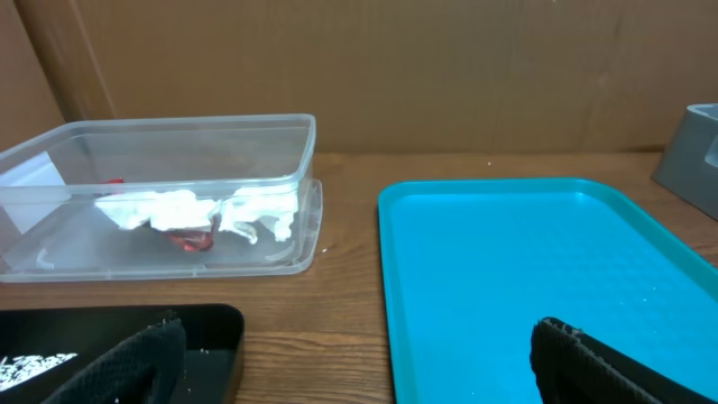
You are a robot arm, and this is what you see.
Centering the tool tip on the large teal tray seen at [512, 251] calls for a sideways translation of 0.160 meters to the right.
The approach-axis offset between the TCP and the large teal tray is 0.252 meters.
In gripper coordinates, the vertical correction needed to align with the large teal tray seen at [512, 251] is 0.143 meters down.
